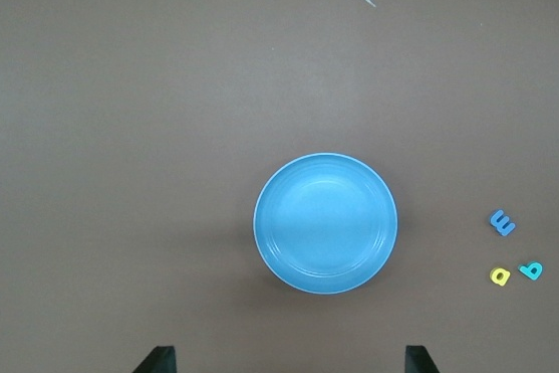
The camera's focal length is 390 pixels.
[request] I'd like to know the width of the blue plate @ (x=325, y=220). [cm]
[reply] ~19.6 cm
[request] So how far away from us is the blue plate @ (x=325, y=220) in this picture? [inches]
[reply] ~21.8 in
